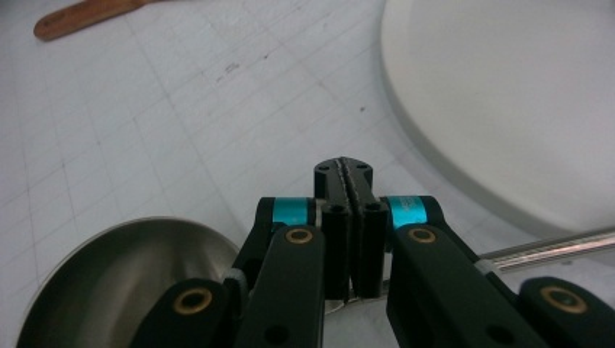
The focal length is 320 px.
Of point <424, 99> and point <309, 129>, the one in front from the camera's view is point <424, 99>.
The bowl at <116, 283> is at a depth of 108 mm.
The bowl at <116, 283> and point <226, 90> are 109 mm apart.
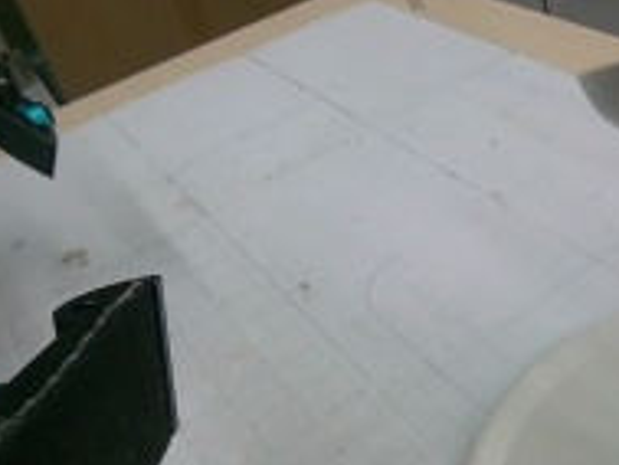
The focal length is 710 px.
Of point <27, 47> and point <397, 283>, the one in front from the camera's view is point <397, 283>.
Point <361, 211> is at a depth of 413 mm.
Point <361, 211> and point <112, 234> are 158 mm apart.
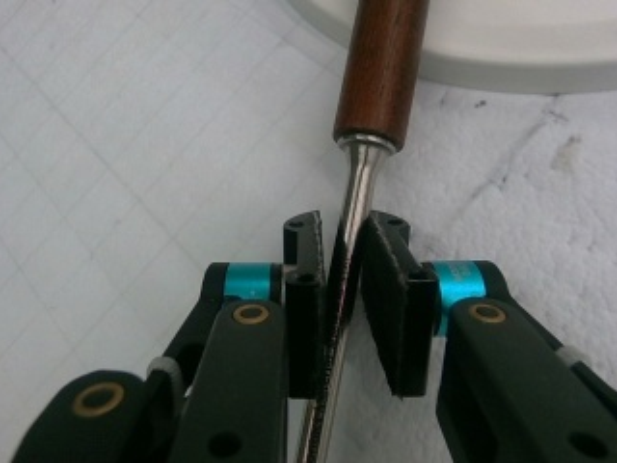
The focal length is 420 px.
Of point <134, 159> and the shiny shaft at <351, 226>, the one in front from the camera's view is the shiny shaft at <351, 226>.
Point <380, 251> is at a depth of 80 mm.
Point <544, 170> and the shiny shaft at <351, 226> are 54 mm apart.
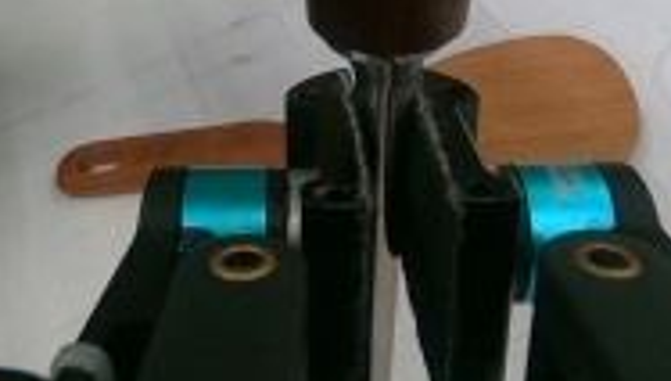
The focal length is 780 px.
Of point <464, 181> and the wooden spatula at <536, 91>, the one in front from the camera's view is point <464, 181>.
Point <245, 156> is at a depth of 295 mm.
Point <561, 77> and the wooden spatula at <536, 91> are 11 mm apart.
